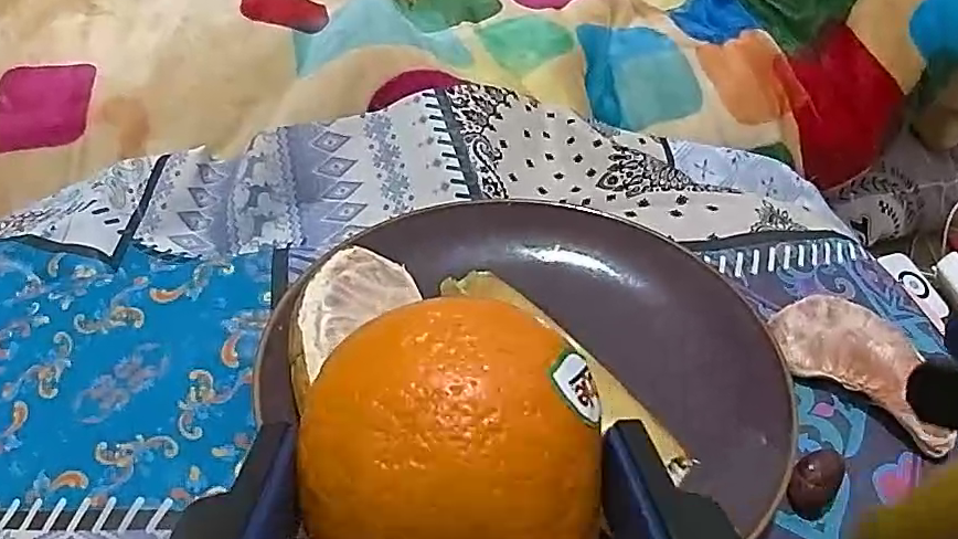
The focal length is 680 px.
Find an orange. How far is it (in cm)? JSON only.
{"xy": [450, 425], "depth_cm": 9.6}
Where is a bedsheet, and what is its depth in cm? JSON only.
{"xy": [82, 37], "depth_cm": 50.0}
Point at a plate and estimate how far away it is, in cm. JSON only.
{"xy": [652, 310], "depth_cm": 27.7}
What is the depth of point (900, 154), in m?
0.643
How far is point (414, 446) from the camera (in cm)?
9.5
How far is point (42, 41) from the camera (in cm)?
48.7
